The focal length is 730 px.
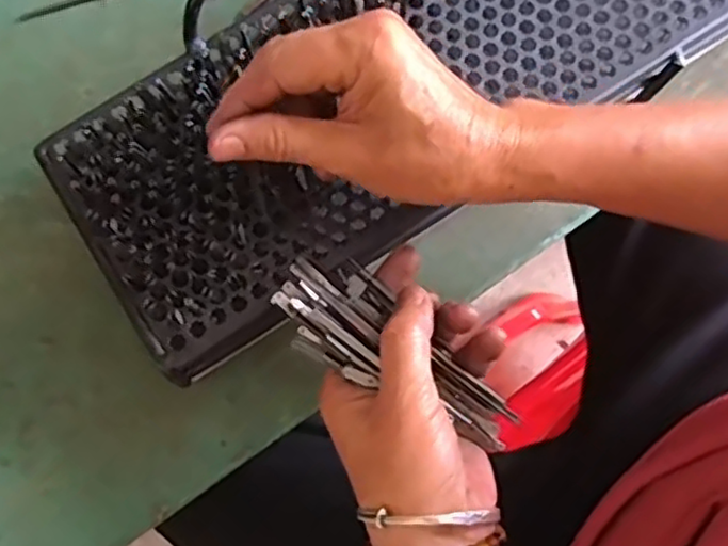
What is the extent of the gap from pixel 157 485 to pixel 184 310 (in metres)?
0.114

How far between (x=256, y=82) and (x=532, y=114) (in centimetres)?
11.7

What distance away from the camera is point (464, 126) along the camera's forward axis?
29.7 centimetres

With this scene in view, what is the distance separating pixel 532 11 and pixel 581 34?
0.029 meters

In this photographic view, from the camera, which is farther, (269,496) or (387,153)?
(269,496)

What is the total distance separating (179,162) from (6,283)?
0.144 metres

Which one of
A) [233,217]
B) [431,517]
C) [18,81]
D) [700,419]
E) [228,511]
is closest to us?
[431,517]

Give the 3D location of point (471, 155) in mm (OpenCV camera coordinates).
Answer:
(43, -47, 299)

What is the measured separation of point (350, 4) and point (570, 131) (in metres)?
0.138

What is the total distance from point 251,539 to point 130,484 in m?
0.137

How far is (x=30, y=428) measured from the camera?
40.0 cm

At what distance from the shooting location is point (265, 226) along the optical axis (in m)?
0.363

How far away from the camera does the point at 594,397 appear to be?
1.588 ft

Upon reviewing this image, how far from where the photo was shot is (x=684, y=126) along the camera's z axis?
0.309 meters

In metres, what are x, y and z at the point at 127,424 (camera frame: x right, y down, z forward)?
(-0.135, 0.086, 0.403)

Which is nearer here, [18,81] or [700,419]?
[700,419]

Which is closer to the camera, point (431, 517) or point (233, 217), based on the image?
point (431, 517)

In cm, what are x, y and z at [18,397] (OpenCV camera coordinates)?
(-19.9, 7.1, 40.3)

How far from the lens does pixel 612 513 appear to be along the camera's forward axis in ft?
1.271

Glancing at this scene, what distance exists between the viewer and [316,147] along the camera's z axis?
0.974 feet

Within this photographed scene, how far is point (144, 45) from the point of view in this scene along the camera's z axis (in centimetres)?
45.4

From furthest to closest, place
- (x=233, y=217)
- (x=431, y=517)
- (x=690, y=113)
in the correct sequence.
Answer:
(x=233, y=217) → (x=690, y=113) → (x=431, y=517)

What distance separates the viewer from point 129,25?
1.501 ft
